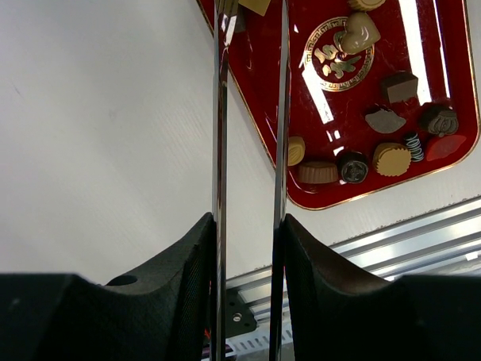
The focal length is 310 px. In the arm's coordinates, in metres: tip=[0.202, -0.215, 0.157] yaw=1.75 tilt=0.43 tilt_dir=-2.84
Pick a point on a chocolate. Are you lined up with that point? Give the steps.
Chocolate: pixel (399, 86)
Spot straight below the gripper: (257, 140)
Offset right in the image ≈ 0.107 m
Offset up in the image ≈ 0.047 m
Image right, in the arm's axes = (cos(yaw), sin(yaw)) = (cos(1.75), sin(1.75)) = (-0.178, 0.984)
Image up, in the arm's axes = (-sin(yaw), cos(yaw)) = (-0.984, -0.178)
Move = offset right × image right + offset up × image up = 0.107 × (-0.178, 0.984) + 0.047 × (-0.984, -0.178) = (-0.065, 0.097) m
New position = tip + move = (0.202, -0.215) + (-0.065, 0.097) = (0.137, -0.118) m
Length of the move = √((-0.065)² + 0.097²) = 0.117 m
Lined up (within 0.02 m)? 0.117 ≥ 0.02, so no
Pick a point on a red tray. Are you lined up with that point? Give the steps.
Red tray: pixel (417, 21)
Spot straight below the gripper: (257, 140)
Offset right in the image ≈ 0.117 m
Offset up in the image ≈ 0.092 m
Image right, in the arm's axes = (cos(yaw), sin(yaw)) = (cos(1.75), sin(1.75)) = (-0.178, 0.984)
Image up, in the arm's axes = (-sin(yaw), cos(yaw)) = (-0.984, -0.178)
Move = offset right × image right + offset up × image up = 0.117 × (-0.178, 0.984) + 0.092 × (-0.984, -0.178) = (-0.111, 0.099) m
New position = tip + move = (0.202, -0.215) + (-0.111, 0.099) = (0.091, -0.116) m
Length of the move = √((-0.111)² + 0.099²) = 0.149 m
Lined up (within 0.02 m)? 0.149 ≥ 0.02, so no
